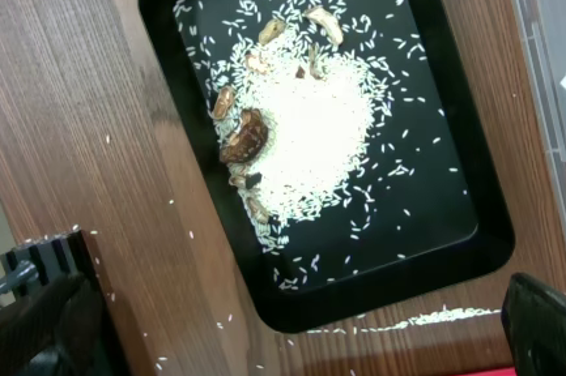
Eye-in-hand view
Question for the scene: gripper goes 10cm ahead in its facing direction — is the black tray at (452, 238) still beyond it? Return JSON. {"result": true}
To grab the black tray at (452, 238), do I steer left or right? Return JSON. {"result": "right"}
